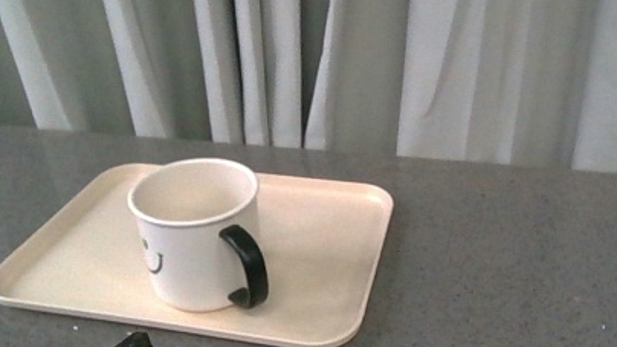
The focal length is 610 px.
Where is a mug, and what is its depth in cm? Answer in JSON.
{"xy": [219, 259], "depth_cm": 43.9}
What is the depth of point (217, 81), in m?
0.67
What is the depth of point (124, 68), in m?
0.70
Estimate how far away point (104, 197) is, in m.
0.62
